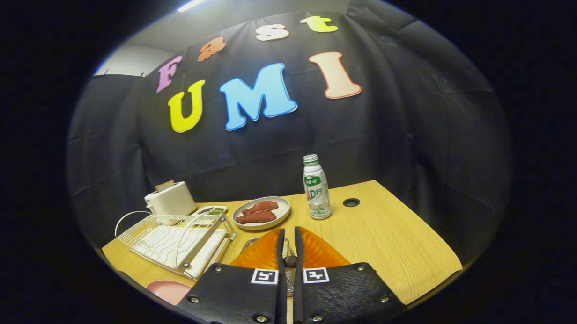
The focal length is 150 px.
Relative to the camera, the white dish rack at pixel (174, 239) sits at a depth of 12.9 in.
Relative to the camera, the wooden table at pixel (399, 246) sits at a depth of 7.3 in.
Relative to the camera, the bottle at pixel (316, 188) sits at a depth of 14.3 in.
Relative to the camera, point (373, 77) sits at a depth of 19.8 in.
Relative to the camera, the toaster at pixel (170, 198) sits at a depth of 18.8 in.
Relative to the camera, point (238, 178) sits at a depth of 26.8 in.
